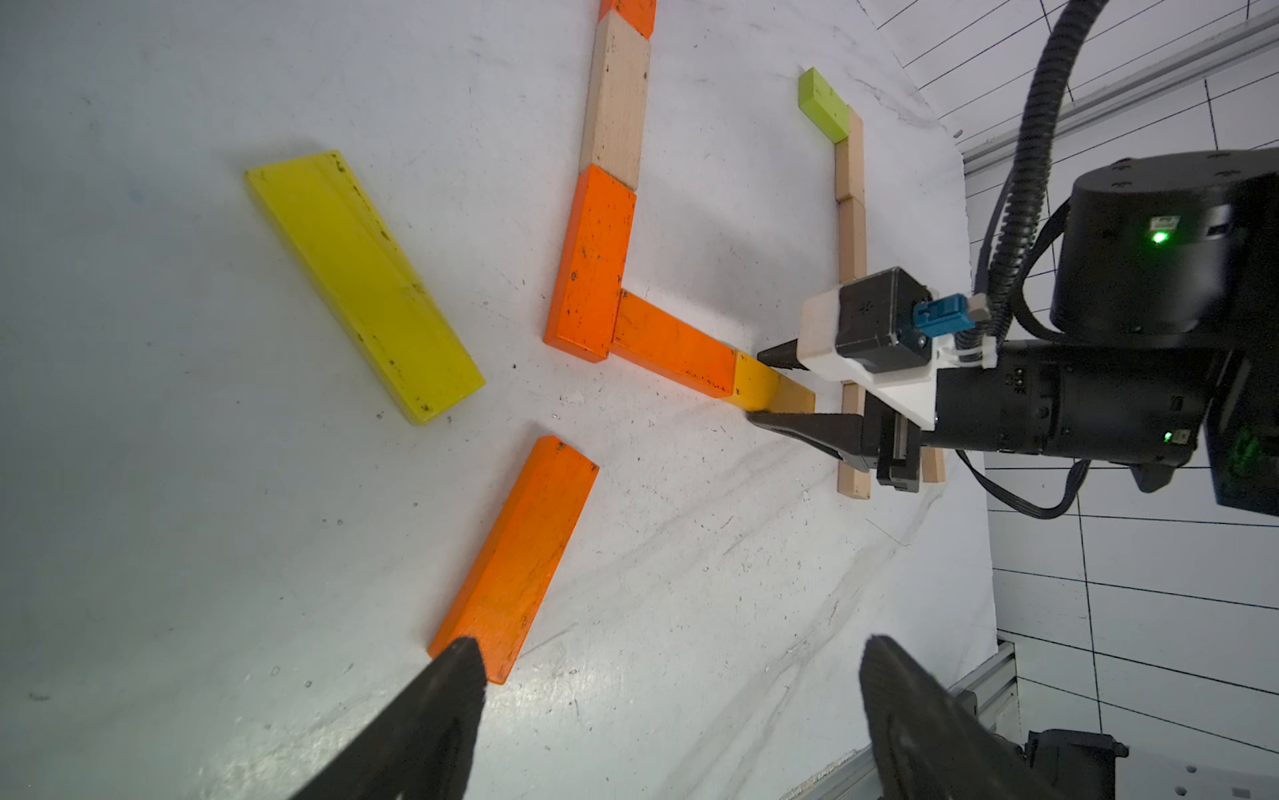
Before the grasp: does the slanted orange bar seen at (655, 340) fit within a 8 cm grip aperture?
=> yes
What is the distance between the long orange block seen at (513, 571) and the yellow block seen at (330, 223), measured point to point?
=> Around 13.1 cm, point to point.
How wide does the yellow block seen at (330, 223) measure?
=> 2.9 cm, roughly.
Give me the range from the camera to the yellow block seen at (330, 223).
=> That's 14.7 cm.
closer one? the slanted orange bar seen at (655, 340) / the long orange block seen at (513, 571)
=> The long orange block sits closer.
